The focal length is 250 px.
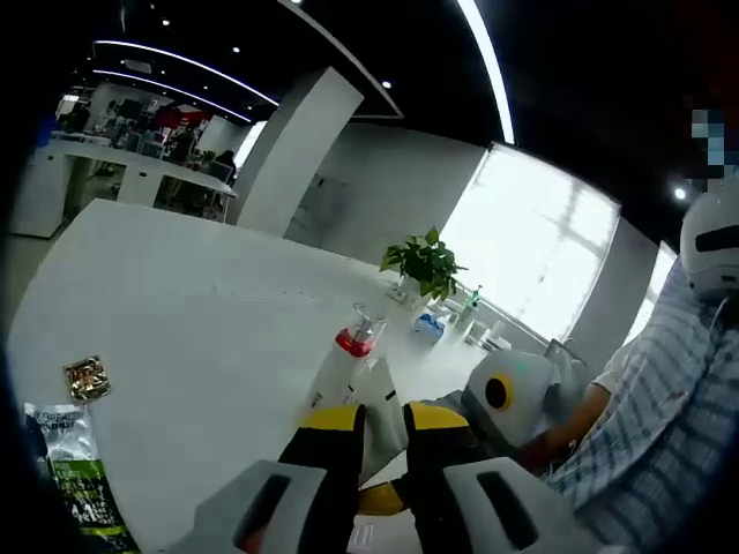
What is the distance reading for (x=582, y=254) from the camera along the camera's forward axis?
1779mm

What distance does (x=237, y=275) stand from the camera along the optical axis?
20.65 inches

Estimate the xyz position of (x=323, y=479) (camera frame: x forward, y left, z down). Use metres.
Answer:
(0.054, 0.017, 0.055)

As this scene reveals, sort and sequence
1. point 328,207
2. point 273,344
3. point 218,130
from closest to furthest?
point 273,344
point 328,207
point 218,130

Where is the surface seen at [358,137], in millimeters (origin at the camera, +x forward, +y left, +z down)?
(3112, 331, -2285)

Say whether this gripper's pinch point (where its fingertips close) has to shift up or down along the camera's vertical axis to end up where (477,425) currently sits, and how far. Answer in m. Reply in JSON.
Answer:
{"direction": "down", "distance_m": 0.058}

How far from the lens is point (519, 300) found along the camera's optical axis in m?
2.116

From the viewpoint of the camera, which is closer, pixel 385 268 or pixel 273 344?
pixel 273 344

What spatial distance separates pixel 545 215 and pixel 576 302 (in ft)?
3.062

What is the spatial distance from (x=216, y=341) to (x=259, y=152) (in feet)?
9.296

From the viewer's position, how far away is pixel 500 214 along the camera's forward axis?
7.250ft

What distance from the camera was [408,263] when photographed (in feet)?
3.719

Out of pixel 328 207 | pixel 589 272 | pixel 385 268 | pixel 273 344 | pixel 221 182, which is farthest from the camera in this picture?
pixel 328 207

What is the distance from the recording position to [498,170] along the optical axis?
7.238 ft

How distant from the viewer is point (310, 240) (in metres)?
3.278

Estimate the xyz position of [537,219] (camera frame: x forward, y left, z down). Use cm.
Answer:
(201.8, -158.8, -71.8)

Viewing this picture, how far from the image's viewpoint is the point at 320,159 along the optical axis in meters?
2.581

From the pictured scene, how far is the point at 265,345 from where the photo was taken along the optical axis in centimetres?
36.4

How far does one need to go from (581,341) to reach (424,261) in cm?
197.6

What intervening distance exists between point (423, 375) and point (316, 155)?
2807mm

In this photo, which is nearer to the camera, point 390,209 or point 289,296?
point 289,296

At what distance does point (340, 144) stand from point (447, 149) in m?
1.725

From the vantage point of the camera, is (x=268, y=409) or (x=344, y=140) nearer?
(x=268, y=409)

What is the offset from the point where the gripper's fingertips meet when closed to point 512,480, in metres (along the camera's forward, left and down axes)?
(-0.080, -0.039, 0.002)

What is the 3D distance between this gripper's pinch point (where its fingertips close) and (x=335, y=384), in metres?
0.167

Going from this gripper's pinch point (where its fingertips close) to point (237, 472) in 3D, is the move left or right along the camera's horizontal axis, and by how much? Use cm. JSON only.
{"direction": "left", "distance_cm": 13.4}

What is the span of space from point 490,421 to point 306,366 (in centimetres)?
30.6
